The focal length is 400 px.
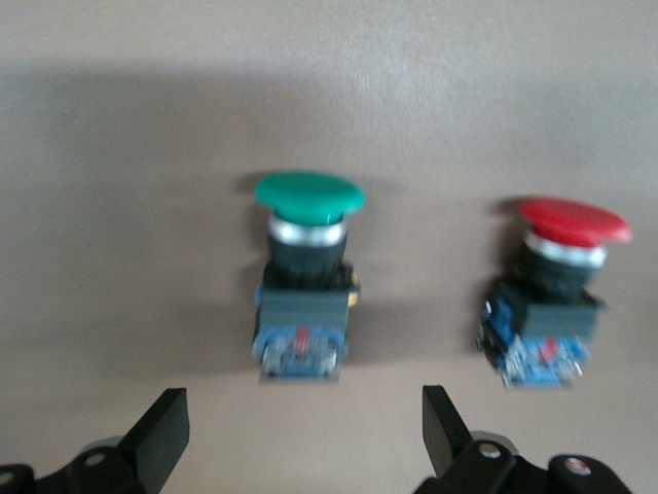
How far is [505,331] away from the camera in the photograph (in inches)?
6.49

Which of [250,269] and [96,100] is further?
[250,269]

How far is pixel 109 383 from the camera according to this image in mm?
173

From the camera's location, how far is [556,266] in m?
0.15

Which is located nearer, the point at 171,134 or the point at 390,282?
the point at 171,134

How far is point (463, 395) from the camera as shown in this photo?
0.20 m

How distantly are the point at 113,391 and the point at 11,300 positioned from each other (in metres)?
0.06

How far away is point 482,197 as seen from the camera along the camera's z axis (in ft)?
0.54

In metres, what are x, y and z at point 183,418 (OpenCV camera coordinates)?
(-0.055, 0.063, 0.146)

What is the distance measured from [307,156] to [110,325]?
10.7 centimetres

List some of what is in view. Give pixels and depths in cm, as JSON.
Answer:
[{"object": "red-capped button", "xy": [555, 289], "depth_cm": 15.5}, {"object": "green-capped button", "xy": [305, 279], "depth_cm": 14.3}]

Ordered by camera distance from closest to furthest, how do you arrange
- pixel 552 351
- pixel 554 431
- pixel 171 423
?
pixel 171 423, pixel 552 351, pixel 554 431

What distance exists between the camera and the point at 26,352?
6.43 inches

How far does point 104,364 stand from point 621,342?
0.814ft

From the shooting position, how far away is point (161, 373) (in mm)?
175

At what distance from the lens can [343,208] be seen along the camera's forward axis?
0.13 m

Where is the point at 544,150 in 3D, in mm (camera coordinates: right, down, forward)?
(86, -39, 159)

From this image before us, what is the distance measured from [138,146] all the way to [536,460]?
257mm
